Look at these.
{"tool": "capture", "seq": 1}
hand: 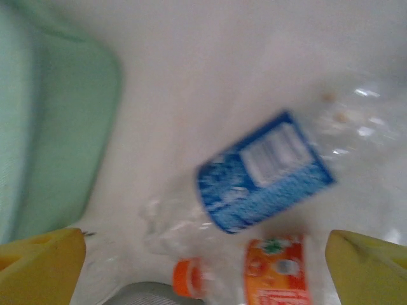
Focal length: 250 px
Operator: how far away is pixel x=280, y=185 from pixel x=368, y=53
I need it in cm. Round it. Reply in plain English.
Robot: Between pixel x=368, y=53 and pixel x=280, y=185, the distance is 11 centimetres.
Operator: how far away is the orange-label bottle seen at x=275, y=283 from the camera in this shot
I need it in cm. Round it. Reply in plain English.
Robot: The z-distance from the camera to the orange-label bottle seen at x=275, y=283 is 16 centimetres.
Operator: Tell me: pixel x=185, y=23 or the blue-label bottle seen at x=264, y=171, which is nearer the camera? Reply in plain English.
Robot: Between pixel x=185, y=23 and the blue-label bottle seen at x=264, y=171, the lens is nearest to the blue-label bottle seen at x=264, y=171.
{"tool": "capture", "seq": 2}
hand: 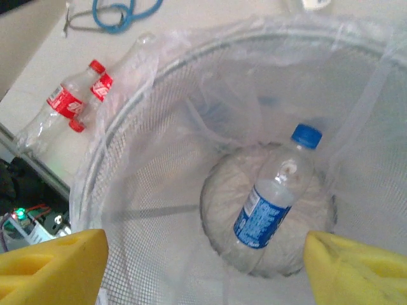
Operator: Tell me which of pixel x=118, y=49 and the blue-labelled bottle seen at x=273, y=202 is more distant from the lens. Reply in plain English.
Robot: Ranking pixel x=118, y=49 and the blue-labelled bottle seen at x=273, y=202 by depth, the farther comes out as pixel x=118, y=49.
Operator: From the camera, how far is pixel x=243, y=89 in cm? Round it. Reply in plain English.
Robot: Pixel x=243, y=89 appears at a camera distance of 23 centimetres.
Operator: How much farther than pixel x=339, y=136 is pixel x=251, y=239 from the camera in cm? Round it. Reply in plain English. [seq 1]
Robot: Seen from the camera, pixel x=251, y=239 lies further off than pixel x=339, y=136 by about 4 centimetres.
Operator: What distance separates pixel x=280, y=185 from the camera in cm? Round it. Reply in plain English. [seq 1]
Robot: The estimated depth of pixel x=280, y=185 from the camera is 15 centimetres.
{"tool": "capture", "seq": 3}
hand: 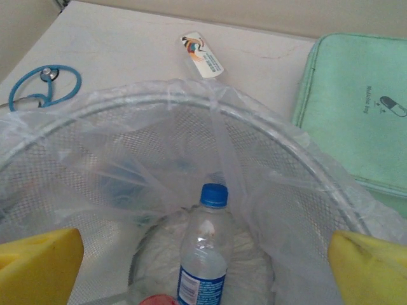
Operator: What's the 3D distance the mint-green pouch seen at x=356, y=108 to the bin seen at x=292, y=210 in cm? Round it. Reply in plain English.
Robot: Measured in 3D, the distance from the mint-green pouch seen at x=356, y=108 to the bin seen at x=292, y=210 is 25 centimetres.
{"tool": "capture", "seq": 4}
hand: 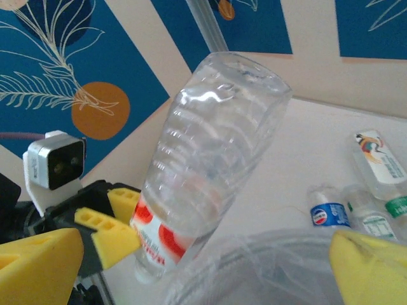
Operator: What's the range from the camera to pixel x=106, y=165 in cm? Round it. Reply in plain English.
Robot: The picture puts pixel x=106, y=165 at a depth of 75 centimetres.
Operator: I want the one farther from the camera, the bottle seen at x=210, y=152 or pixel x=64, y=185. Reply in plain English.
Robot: Given the bottle seen at x=210, y=152 and pixel x=64, y=185, the farther one from the lens is pixel x=64, y=185.
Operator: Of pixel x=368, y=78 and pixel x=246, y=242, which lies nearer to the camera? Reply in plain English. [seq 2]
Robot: In the comparison between pixel x=368, y=78 and pixel x=246, y=242, the closer to the camera is pixel x=368, y=78.
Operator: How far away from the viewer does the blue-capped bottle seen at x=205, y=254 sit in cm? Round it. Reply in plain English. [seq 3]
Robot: The estimated depth of the blue-capped bottle seen at x=205, y=254 from the camera is 27 centimetres.
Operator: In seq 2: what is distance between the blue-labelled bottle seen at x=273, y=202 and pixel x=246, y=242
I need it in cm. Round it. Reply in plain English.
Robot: From the blue-labelled bottle seen at x=273, y=202 to pixel x=246, y=242 it is 8 centimetres.
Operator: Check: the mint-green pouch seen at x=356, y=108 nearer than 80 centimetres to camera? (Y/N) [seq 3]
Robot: Y
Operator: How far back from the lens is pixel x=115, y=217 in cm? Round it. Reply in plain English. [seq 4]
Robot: Measured from the camera, pixel x=115, y=217 is 26 centimetres away.
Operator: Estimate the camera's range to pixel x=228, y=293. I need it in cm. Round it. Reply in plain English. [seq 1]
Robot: The z-distance from the camera to pixel x=228, y=293 is 23 centimetres.
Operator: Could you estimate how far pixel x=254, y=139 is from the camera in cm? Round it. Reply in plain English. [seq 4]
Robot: Pixel x=254, y=139 appears at a camera distance of 15 centimetres.
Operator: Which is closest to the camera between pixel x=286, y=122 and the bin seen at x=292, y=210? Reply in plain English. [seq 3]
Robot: Of pixel x=286, y=122 and the bin seen at x=292, y=210, the lower depth value goes to pixel x=286, y=122.
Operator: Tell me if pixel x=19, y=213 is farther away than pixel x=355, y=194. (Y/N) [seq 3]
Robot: Y
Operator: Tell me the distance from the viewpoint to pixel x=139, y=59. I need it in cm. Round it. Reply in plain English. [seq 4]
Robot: The z-distance from the camera to pixel x=139, y=59 is 70 centimetres.
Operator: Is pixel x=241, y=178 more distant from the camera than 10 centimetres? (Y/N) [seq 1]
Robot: Y
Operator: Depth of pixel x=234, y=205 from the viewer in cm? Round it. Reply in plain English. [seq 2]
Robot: The picture puts pixel x=234, y=205 at a depth of 43 centimetres.
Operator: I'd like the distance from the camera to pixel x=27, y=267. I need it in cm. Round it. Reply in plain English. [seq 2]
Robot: The range from the camera to pixel x=27, y=267 is 7 centimetres.
